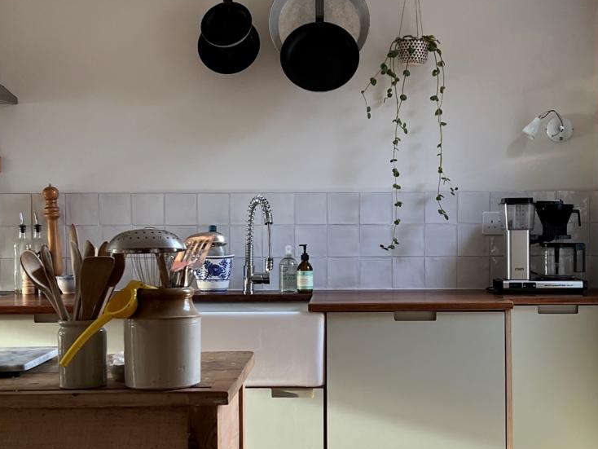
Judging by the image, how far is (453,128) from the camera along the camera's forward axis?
3784 millimetres

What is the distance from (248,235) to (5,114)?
3.79 ft

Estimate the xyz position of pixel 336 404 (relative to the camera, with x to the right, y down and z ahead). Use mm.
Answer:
(134, 636, 3150)

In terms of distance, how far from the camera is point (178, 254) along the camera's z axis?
170 centimetres

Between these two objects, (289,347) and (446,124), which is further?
(446,124)

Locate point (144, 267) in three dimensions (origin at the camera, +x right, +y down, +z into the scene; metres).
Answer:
(-0.31, 0.09, 1.82)

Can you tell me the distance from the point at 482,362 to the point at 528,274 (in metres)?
0.54

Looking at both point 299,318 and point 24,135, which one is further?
point 24,135

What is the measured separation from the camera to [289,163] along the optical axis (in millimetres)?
3812

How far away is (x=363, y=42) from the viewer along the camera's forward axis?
3772mm

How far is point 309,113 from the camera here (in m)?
3.81

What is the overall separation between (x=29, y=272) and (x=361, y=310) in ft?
5.40

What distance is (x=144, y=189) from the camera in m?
3.85

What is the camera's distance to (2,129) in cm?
388

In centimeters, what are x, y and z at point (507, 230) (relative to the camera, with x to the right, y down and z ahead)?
(82, 2, 352)

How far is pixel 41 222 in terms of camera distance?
12.7 feet

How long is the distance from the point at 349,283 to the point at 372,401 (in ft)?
2.49

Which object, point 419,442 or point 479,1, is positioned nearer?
point 419,442

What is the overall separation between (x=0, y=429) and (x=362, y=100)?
2.48 metres

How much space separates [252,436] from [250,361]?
125 cm

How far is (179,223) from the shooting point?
383cm
